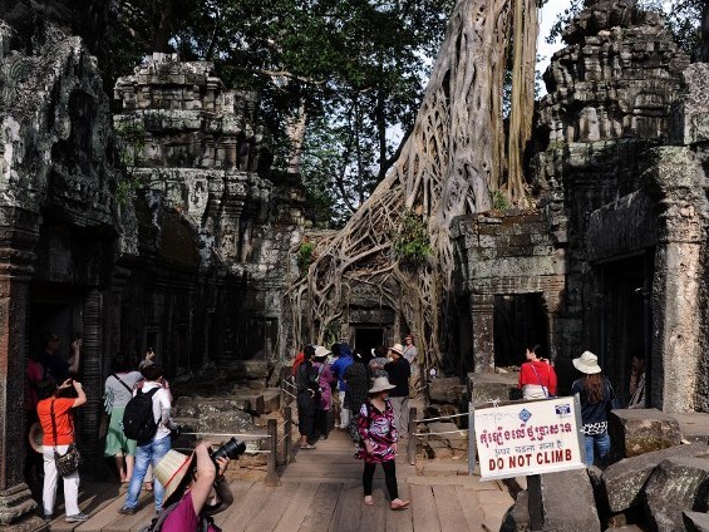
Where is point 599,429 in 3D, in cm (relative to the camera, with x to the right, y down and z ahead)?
(199, 133, 631)

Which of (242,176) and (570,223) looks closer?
(570,223)

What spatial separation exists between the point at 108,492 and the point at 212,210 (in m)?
8.46

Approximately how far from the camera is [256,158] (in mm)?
15782

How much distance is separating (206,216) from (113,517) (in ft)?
29.9

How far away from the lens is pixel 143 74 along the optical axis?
14680mm

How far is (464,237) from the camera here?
11570mm

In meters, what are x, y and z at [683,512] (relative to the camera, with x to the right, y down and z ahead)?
(1.48, 1.11, 3.48)

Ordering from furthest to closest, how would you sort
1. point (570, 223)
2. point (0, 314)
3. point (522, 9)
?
point (522, 9) > point (570, 223) > point (0, 314)

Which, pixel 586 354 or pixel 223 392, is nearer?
pixel 586 354

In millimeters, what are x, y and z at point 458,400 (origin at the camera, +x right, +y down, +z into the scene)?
(1539, 1993, 11591)

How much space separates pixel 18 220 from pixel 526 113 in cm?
1440

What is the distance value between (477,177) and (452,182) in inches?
21.9

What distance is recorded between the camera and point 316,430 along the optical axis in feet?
35.3

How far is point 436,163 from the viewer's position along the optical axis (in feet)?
59.6

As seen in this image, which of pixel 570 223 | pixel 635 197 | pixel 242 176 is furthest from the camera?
pixel 242 176

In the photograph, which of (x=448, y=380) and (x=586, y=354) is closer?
(x=586, y=354)

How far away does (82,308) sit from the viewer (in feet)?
23.8

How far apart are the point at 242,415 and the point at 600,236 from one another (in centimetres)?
410

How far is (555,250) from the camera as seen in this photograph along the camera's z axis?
11.4m

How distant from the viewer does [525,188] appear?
689 inches

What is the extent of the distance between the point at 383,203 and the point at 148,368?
40.0 feet

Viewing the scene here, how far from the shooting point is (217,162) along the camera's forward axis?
14.8m
